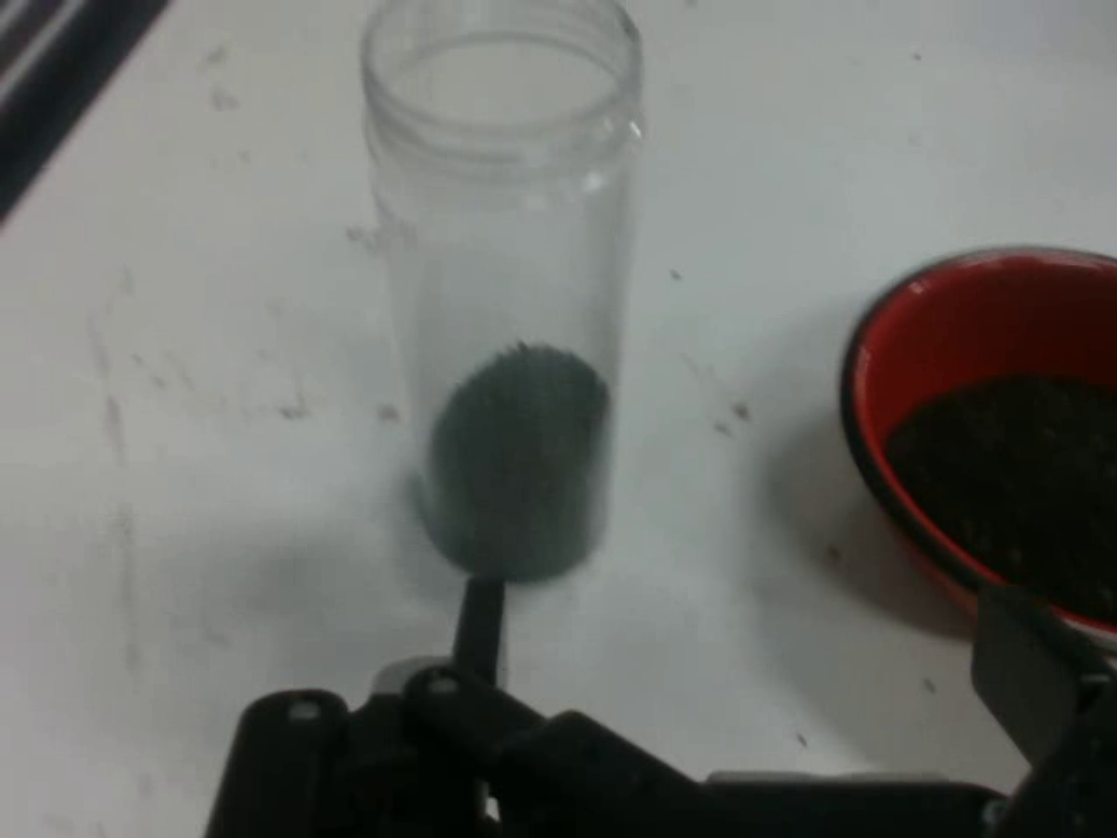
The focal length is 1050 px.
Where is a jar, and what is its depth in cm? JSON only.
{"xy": [508, 297], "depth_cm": 24.4}
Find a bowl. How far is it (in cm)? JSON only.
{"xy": [995, 439], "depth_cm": 35.3}
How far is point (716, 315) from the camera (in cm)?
42.2
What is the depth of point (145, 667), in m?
0.328
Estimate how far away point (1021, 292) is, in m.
0.359
